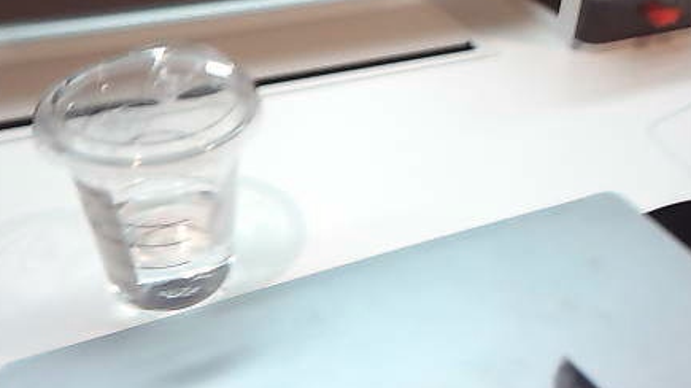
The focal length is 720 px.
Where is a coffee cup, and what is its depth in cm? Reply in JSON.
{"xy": [150, 174], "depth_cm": 28.8}
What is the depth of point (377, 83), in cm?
54.6
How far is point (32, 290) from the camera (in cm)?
36.0
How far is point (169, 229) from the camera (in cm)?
31.2
